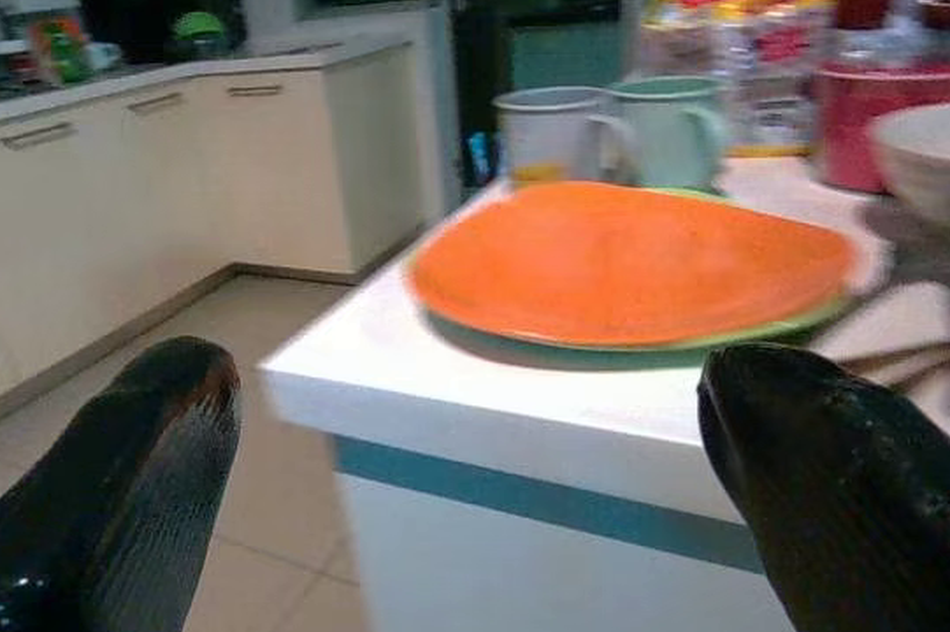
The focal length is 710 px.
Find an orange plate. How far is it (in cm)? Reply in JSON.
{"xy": [585, 264], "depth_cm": 42.3}
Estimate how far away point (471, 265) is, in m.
0.420
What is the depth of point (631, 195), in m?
0.489
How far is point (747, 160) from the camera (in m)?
0.615
